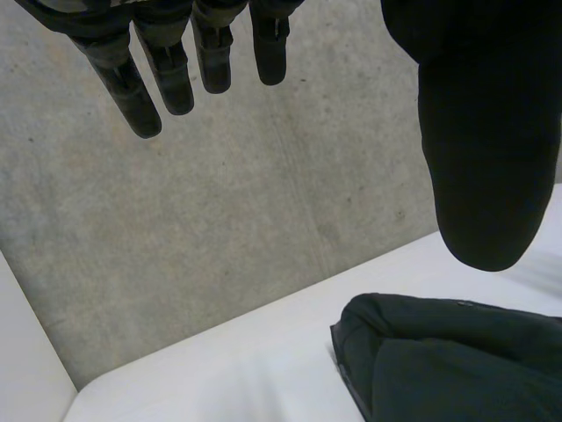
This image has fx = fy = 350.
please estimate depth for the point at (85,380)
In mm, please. around 690 millimetres
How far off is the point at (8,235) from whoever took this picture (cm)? around 62.7 centimetres
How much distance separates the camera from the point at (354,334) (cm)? around 44.9 centimetres
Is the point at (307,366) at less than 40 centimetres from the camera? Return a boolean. false
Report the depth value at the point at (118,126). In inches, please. around 25.3 inches
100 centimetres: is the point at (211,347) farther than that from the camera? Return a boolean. false
